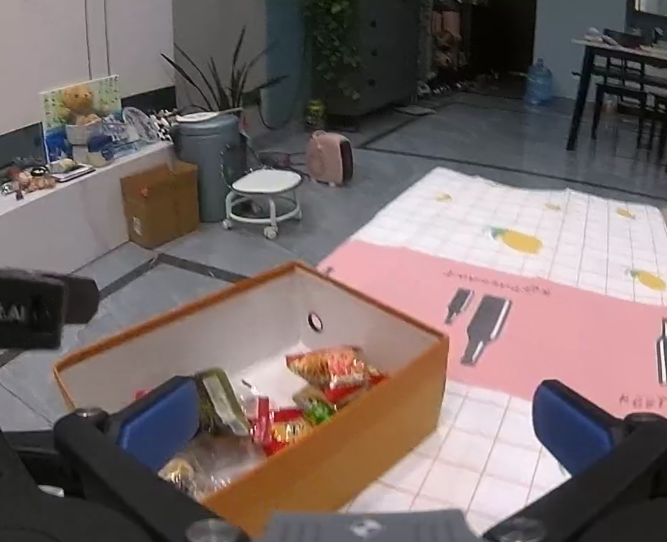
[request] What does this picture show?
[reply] It shows a robot gripper's view of an open box of wrapped snacks beside a patterned cloth in a home.
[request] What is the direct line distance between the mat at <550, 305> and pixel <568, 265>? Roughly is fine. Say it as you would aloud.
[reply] five inches
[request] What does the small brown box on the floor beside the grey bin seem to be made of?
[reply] Cardboard
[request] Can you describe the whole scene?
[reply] An open box holding packaged snacks sits between the blue-padded fingers of a gripper, next to a pink and white cloth with bottle and pineapple designs. Behind it is a room with a grey tiled floor, a small white wheeled stool, a grey bin and a plant with long leaves. A dark table and chairs stand at the far right.
